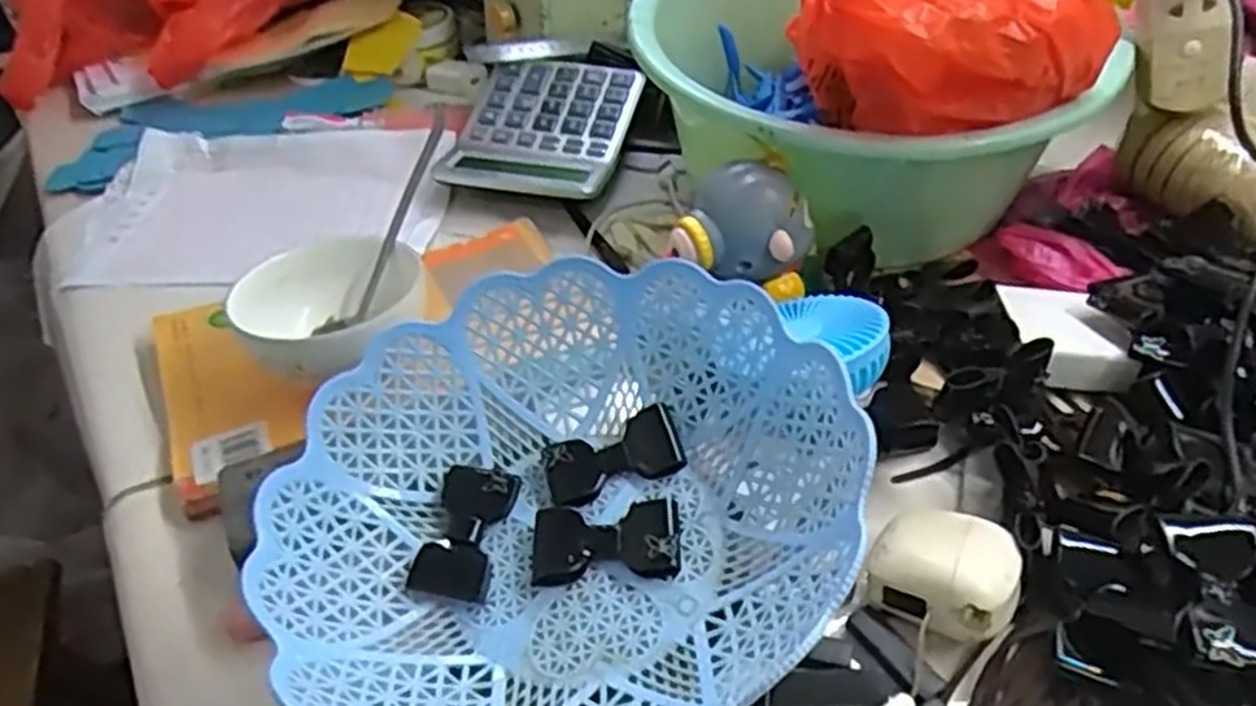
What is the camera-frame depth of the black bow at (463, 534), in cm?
41.5
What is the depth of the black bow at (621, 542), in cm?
39.7
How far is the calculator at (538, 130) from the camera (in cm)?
72.9
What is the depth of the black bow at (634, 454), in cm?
42.5
